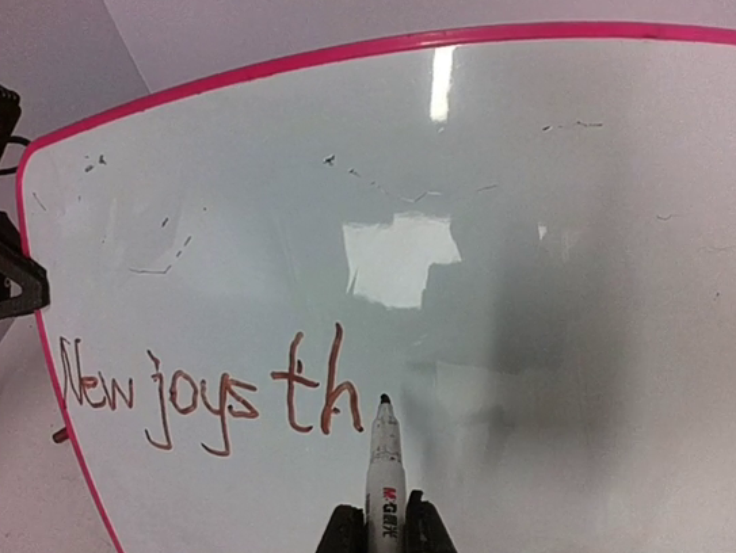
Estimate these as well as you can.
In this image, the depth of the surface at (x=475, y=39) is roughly 0.14 m.
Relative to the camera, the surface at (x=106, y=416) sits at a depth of 0.22 m.
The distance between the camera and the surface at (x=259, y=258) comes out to 0.17 m.
